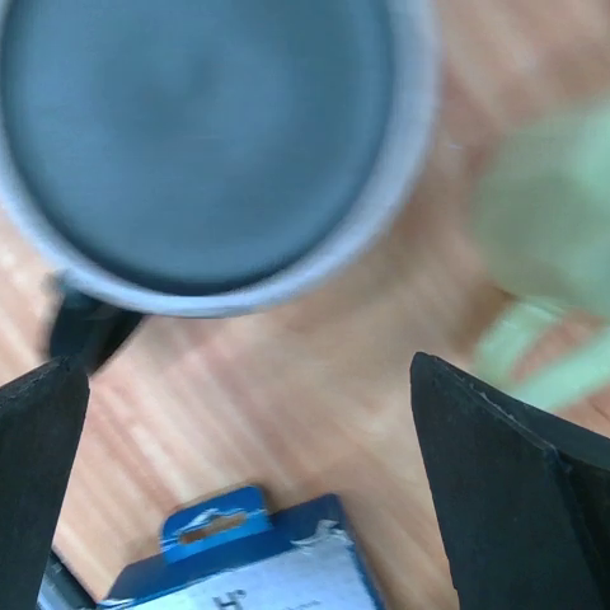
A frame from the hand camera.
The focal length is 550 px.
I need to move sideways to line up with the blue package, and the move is 4 mm right.
